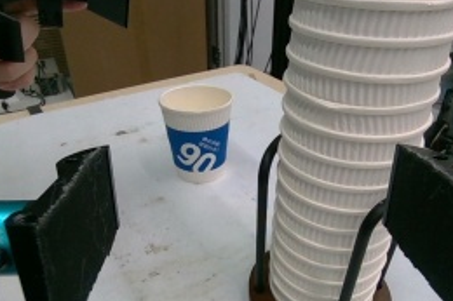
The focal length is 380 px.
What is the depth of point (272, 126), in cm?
55.3
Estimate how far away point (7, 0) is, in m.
0.251
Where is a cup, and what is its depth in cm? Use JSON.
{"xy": [204, 143], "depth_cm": 39.7}
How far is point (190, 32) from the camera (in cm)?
200.1
